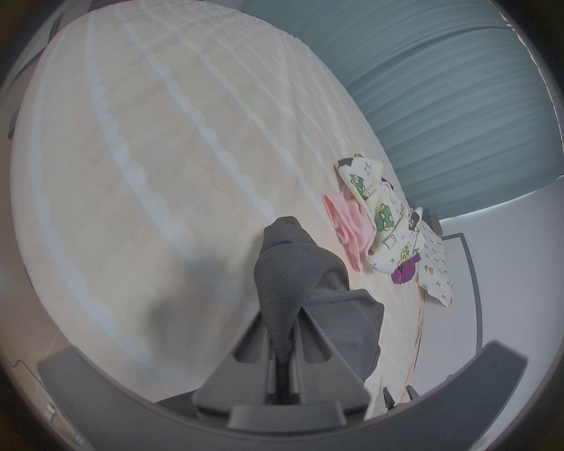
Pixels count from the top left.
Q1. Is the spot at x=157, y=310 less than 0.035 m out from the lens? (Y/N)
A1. N

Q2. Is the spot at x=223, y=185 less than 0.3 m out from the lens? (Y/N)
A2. Y

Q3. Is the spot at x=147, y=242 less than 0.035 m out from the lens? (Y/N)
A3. N

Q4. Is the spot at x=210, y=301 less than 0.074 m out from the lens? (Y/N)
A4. N

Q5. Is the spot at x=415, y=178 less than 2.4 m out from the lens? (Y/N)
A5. Y

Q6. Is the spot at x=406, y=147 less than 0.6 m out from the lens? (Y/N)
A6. N

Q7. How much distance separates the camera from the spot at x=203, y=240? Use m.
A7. 0.107 m

